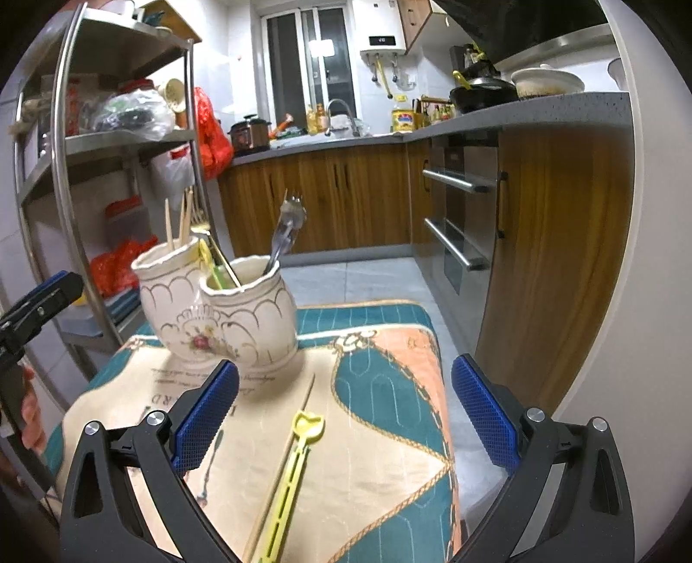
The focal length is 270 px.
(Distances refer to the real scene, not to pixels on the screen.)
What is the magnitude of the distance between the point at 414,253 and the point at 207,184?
4.549 ft

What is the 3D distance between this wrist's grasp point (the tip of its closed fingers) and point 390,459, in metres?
0.097

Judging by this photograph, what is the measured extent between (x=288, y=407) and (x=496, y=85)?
1153mm

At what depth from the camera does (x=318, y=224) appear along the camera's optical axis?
5.377 ft

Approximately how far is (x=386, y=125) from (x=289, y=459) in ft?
6.993

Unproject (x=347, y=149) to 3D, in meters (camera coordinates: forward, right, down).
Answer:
(1.415, 0.006, -0.797)

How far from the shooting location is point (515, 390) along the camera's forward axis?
0.475 metres

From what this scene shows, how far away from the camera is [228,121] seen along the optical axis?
5.222 ft

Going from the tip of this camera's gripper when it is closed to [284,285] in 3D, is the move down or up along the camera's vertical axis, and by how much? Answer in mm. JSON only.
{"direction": "up", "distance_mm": 37}

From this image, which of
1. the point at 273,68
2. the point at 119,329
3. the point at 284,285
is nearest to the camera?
the point at 284,285

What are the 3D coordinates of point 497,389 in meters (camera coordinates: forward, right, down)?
(0.077, 0.053, 0.036)

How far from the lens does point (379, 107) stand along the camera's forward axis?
172.0cm

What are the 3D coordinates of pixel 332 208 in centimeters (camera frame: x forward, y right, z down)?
(158.8, -8.3, -47.9)

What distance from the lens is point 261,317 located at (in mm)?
224

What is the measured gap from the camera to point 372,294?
4.523 ft

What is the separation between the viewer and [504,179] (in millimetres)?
457

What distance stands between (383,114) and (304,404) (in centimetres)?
211.1

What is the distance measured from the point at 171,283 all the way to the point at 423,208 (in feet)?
4.105

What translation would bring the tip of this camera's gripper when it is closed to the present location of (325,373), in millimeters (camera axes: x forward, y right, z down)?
(120, -21, 48)

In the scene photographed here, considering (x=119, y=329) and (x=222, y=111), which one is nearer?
(x=119, y=329)

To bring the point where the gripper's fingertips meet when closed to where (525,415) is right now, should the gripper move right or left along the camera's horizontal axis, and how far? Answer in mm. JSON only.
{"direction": "right", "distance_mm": 53}

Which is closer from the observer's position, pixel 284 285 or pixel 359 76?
pixel 284 285

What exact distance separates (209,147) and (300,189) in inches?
24.41

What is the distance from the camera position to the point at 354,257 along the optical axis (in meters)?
1.739

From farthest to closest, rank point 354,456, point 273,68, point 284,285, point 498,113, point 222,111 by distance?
1. point 273,68
2. point 222,111
3. point 498,113
4. point 284,285
5. point 354,456

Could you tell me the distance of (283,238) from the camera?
24.4cm
